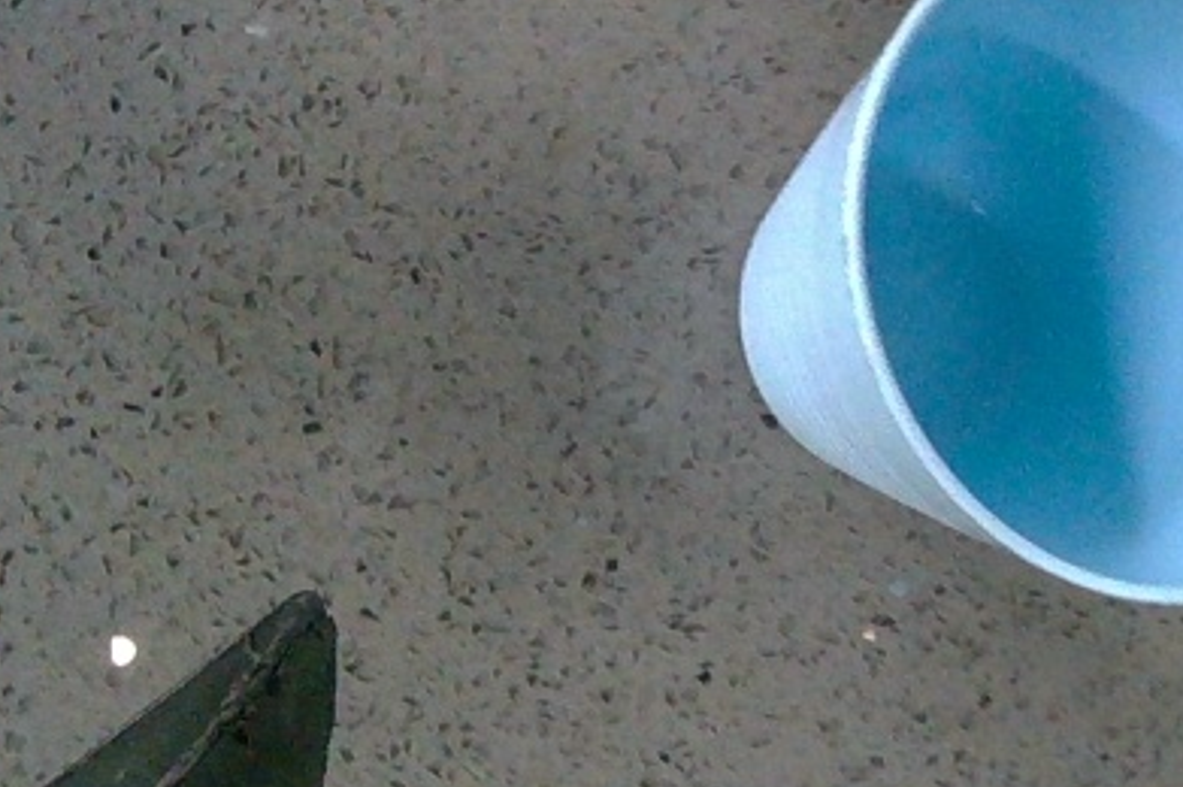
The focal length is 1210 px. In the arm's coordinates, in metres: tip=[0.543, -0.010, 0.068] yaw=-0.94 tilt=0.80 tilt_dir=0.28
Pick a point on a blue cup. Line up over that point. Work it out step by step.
Blue cup: pixel (1175, 337)
Where the gripper would land: (573, 614)
Gap right in the image ~ 0.075 m
Gap up in the image ~ 0.040 m
Image right, in the arm's axes = (cos(yaw), sin(yaw)) = (cos(-0.94), sin(-0.94)) = (0.590, -0.808)
Image up, in the arm's axes = (-sin(yaw), cos(yaw)) = (0.808, 0.590)
Move = gap right * image right + gap up * image up = 0.075 * (0.590, -0.808) + 0.040 * (0.808, 0.590) = (0.077, -0.037) m
Goal = tip + move = (0.543, -0.010) + (0.077, -0.037) = (0.620, -0.047) m
Distance to move = sqrt(0.077**2 + (-0.037)**2) = 0.085 m
Lined up before moving (within 0.02 m)? 0.085 >= 0.02, so no
